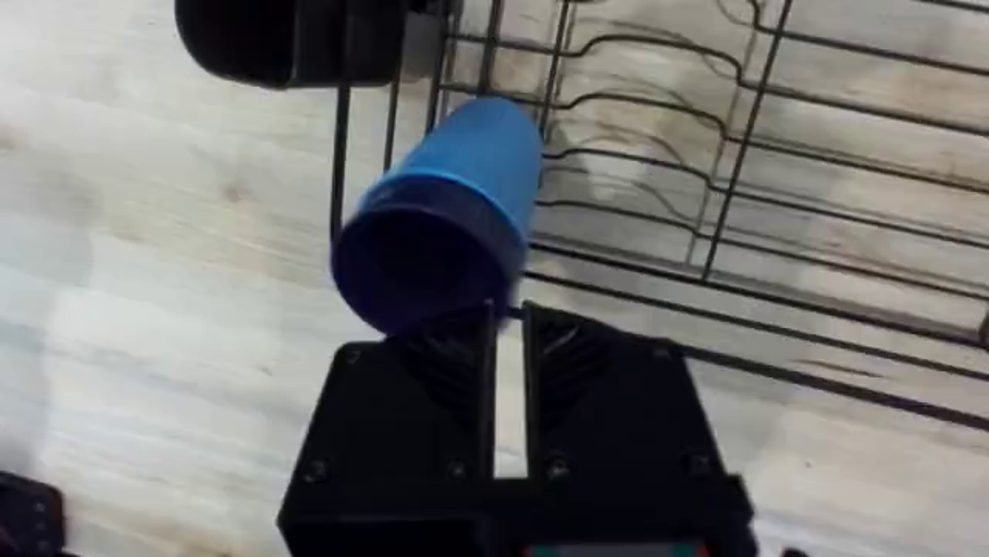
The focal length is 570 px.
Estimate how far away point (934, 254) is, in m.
0.31
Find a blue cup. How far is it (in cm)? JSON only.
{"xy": [430, 245], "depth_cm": 26.2}
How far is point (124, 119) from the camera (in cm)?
37.3
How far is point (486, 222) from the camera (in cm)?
21.4
